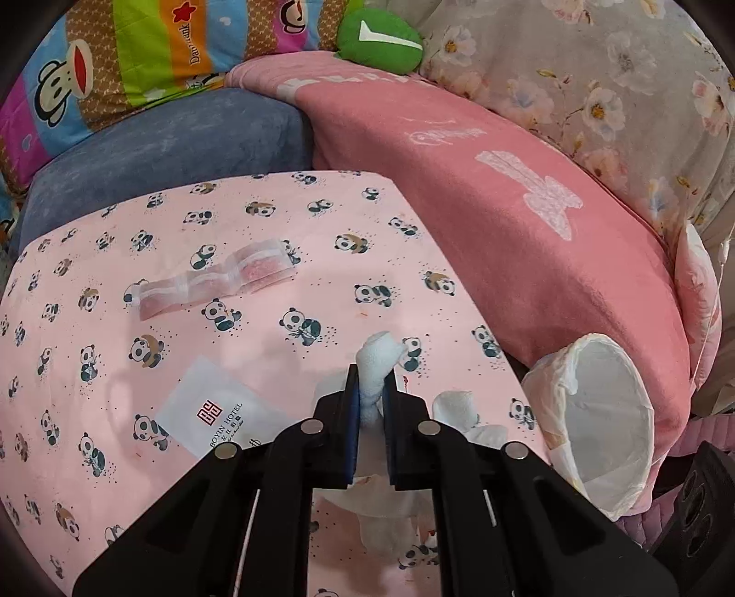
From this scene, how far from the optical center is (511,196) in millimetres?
372

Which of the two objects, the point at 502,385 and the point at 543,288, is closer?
the point at 502,385

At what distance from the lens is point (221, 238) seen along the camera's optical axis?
0.844 ft

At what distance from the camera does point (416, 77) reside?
874 millimetres

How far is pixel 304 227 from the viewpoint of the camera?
294mm

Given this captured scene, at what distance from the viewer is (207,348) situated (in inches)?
7.65

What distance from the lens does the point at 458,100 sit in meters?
0.748

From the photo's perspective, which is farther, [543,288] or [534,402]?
[543,288]

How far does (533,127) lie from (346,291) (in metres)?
0.972

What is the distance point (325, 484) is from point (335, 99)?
63.3 cm

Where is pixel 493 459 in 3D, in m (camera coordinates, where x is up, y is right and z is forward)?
(-0.046, 0.035, 0.068)

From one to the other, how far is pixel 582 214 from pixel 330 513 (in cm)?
63.4

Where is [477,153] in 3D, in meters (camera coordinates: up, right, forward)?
(0.268, 0.187, 0.440)

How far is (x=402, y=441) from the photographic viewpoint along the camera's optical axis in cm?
7.9

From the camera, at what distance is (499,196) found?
372 millimetres

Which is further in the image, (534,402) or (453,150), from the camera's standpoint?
(453,150)

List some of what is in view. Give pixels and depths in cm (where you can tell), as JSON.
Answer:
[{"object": "pink towel-covered pillow", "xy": [528, 220], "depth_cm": 35.8}, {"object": "green plush", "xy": [378, 41]}, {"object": "blue-grey cushion", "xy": [161, 147], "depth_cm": 36.4}, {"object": "floral duvet", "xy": [597, 82]}]

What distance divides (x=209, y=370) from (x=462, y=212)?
396 mm
